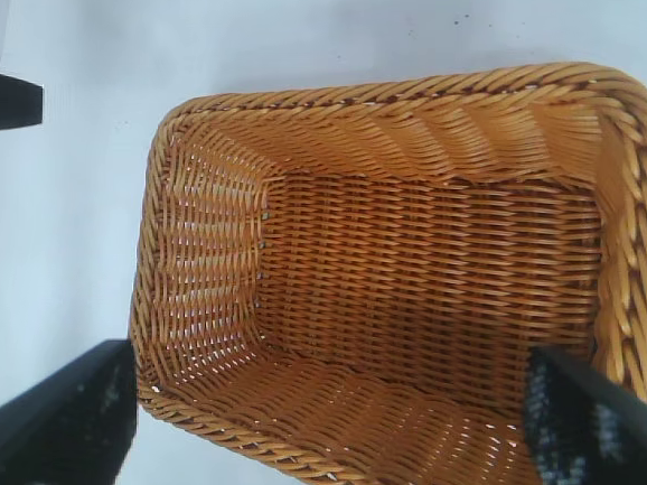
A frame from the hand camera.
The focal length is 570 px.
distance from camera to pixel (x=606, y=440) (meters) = 0.092
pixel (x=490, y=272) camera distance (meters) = 0.304
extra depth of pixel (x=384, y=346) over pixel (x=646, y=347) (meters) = 0.147
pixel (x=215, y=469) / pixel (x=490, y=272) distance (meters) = 0.238
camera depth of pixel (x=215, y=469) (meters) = 0.404
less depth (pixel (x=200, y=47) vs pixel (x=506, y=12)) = pixel (x=506, y=12)
